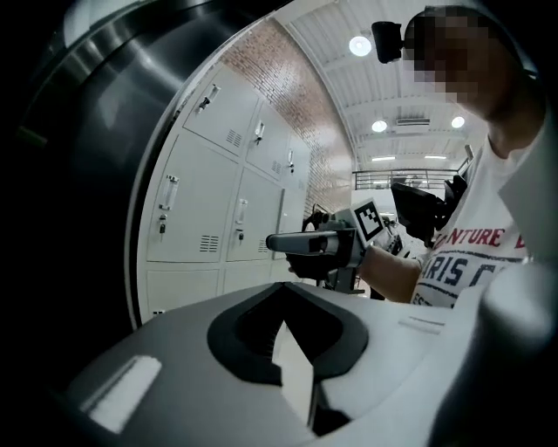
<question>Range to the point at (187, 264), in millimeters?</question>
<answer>That's 391 millimeters.</answer>
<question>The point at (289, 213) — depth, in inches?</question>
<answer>Depth: 33 inches.</answer>
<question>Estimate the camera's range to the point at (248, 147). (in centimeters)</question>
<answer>Roughly 57 centimeters from the viewpoint.</answer>
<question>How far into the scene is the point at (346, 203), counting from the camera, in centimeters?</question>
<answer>Looks like 365 centimeters.</answer>
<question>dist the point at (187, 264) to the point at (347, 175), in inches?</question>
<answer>Around 174 inches.</answer>
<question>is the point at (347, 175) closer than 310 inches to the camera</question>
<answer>yes</answer>
